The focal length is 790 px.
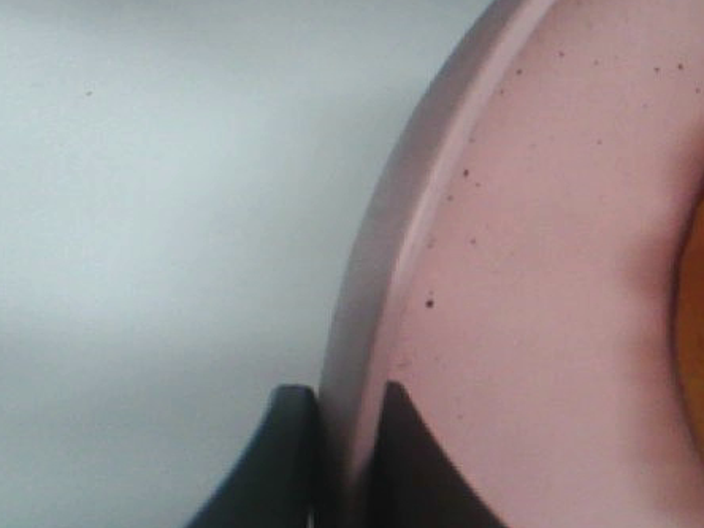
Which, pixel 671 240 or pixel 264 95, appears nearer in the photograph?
pixel 671 240

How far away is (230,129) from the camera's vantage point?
0.780 feet

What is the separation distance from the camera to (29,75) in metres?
0.21

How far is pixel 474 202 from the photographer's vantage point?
0.13m

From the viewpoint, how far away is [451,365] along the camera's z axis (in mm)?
136

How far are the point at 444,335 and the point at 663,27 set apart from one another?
6.9cm

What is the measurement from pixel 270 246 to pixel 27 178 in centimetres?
7.4

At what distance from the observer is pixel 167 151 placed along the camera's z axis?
229mm

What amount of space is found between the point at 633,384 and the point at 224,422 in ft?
0.44

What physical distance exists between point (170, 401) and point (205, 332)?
23mm

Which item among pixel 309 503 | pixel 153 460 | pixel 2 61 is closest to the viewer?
pixel 309 503

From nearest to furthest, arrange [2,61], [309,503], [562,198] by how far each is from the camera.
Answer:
1. [309,503]
2. [562,198]
3. [2,61]

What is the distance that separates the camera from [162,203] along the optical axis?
0.23 meters

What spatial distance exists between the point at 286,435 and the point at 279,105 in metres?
0.16

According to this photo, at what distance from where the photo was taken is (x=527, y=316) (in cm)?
14.3

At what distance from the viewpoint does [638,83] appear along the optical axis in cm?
14.5

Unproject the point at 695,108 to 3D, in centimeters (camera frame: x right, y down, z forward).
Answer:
(6.5, -3.0, 15.3)

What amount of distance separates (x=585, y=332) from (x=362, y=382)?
0.07 m

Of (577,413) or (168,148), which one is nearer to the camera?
(577,413)

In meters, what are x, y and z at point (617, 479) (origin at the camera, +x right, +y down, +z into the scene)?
(0.051, 0.041, 0.154)

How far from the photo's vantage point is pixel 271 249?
0.816ft

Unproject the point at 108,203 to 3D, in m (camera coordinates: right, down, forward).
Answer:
(-0.069, -0.017, 0.223)
